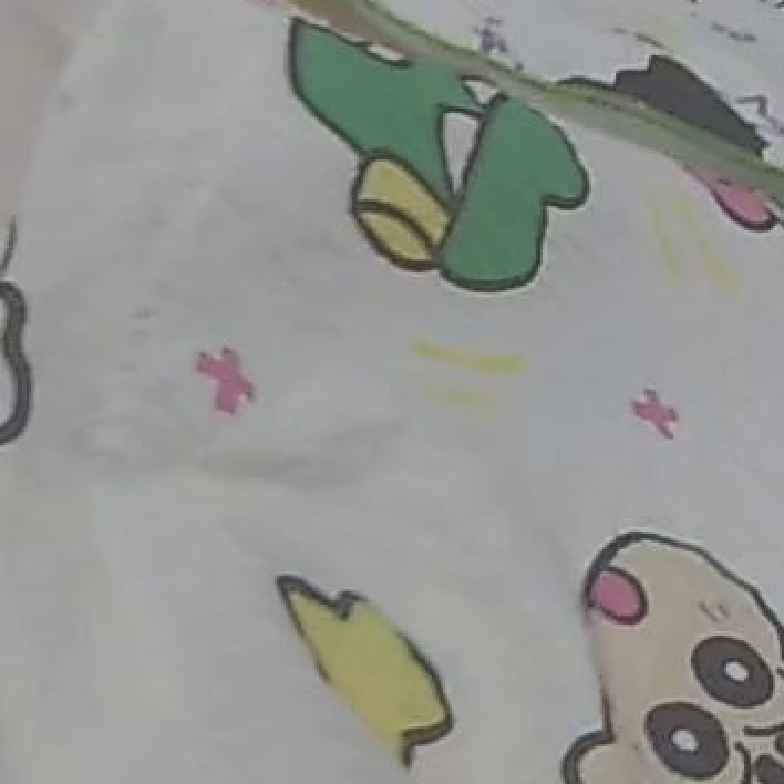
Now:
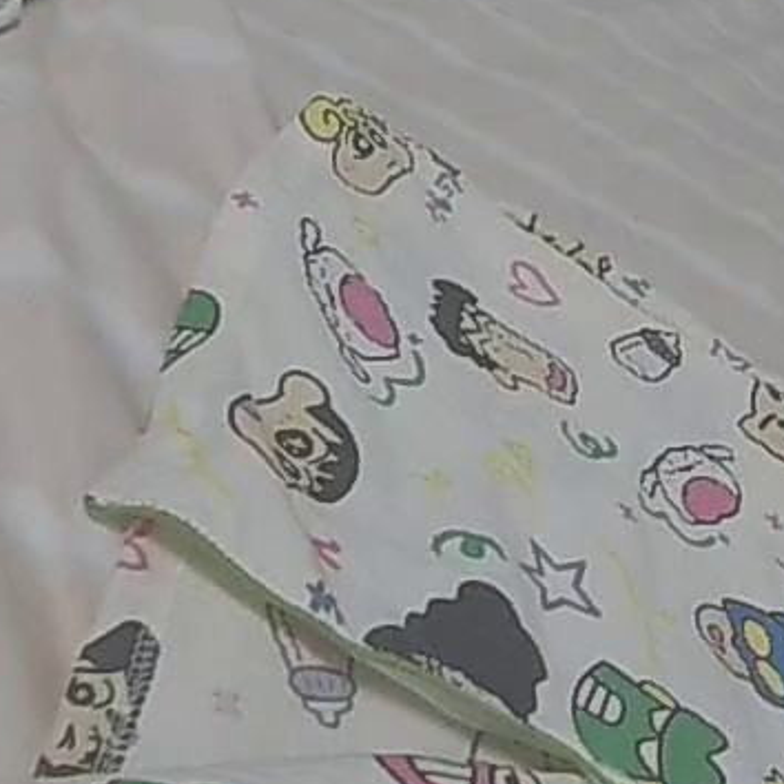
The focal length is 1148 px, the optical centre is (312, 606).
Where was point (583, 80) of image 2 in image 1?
out of view
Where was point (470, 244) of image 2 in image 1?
out of view
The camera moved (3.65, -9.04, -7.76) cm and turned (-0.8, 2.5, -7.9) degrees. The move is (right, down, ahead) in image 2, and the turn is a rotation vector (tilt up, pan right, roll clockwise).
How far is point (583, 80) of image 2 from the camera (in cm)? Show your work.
Same point in image 1: out of view, so can't triangulate
Depth ~ 56.7 cm
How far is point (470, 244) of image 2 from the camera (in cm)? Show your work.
Same point in image 1: out of view, so can't triangulate
Depth ~ 41.5 cm
